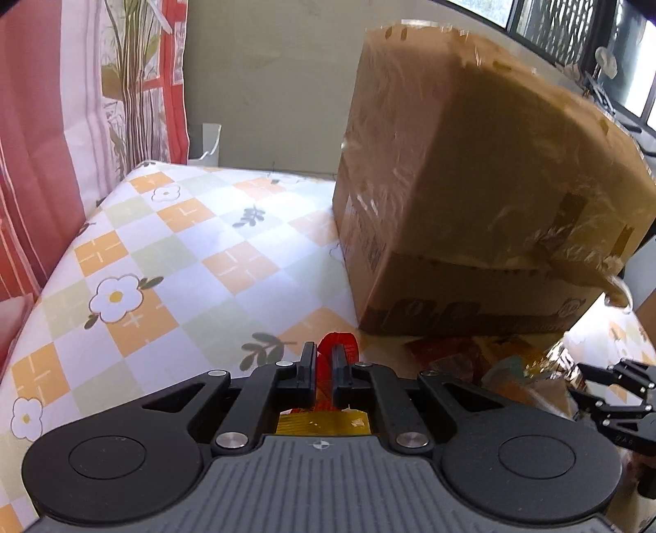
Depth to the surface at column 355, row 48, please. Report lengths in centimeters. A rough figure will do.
102
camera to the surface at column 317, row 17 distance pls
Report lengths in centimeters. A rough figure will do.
90
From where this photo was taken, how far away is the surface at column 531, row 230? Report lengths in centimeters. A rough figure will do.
17
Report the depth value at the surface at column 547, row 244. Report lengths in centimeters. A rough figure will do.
18
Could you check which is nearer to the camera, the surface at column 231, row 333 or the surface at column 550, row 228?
surface at column 550, row 228
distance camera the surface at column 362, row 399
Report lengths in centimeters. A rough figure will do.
10
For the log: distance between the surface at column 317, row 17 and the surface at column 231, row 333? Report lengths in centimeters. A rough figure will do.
128
